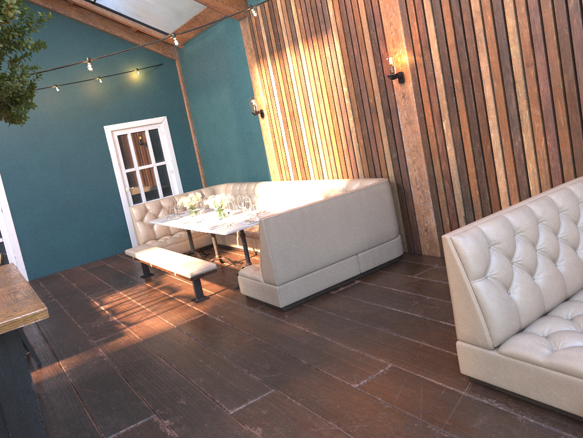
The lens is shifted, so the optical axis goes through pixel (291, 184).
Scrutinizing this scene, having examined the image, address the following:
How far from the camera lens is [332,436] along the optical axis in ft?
8.50

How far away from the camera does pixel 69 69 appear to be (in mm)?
8390

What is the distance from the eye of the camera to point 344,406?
284 cm

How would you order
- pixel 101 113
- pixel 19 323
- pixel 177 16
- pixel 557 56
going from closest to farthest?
pixel 19 323 < pixel 557 56 < pixel 177 16 < pixel 101 113

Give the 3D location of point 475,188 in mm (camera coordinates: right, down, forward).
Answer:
(1667, 32, 4573)

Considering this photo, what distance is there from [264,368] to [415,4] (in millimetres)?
3424

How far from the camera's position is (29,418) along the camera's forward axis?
7.88 feet

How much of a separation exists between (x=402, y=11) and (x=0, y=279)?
4.01 metres

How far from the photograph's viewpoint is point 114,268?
7.65 metres

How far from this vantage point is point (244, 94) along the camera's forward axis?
303 inches

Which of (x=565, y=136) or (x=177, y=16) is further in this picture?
(x=177, y=16)

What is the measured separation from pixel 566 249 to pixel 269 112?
476 centimetres

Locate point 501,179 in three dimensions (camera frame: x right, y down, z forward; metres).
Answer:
(1.81, -0.04, 4.33)

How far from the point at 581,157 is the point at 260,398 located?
2.86 meters

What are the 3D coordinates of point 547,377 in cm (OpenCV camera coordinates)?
(121, 91, 238)

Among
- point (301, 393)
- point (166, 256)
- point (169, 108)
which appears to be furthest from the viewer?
point (169, 108)

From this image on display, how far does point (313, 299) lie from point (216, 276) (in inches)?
72.1

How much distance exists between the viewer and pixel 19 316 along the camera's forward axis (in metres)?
2.27

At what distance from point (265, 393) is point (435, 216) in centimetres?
267

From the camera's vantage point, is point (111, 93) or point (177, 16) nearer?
point (177, 16)

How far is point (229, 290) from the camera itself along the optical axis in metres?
5.42

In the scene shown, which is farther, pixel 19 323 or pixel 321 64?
pixel 321 64

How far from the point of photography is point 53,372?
415 cm
